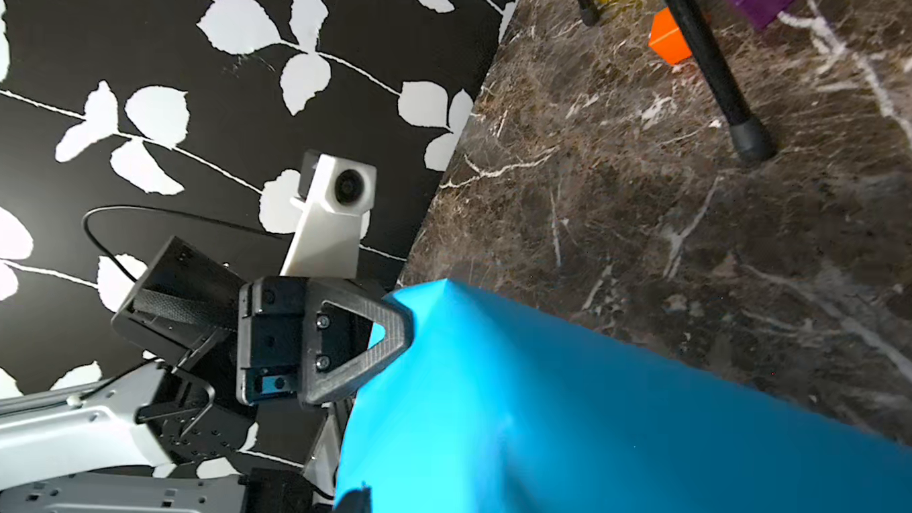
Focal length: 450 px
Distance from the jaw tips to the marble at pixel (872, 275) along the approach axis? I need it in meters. I'd say 0.118 meters.
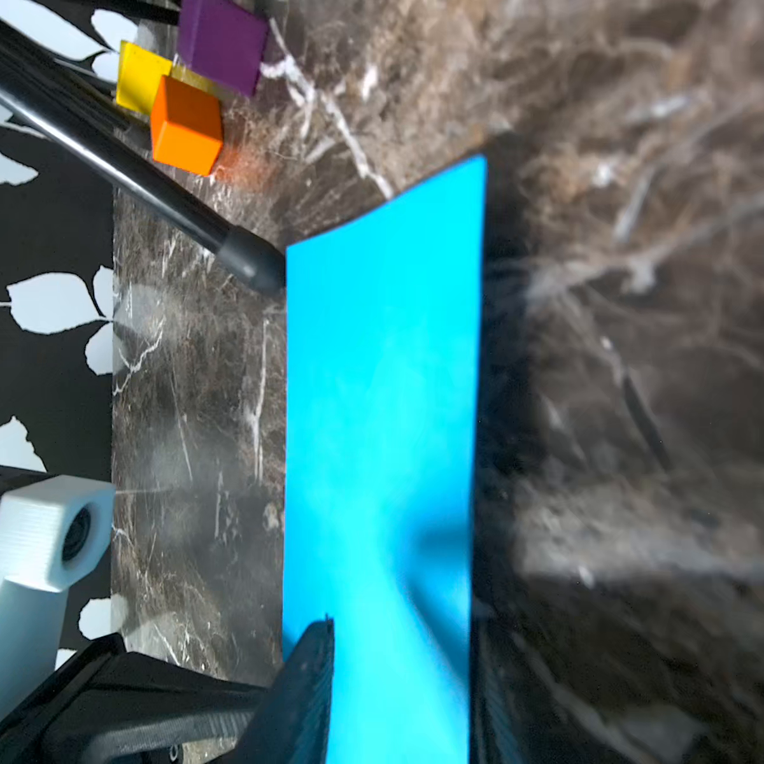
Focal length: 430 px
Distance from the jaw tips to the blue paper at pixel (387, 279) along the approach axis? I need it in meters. I'd say 0.049 meters.
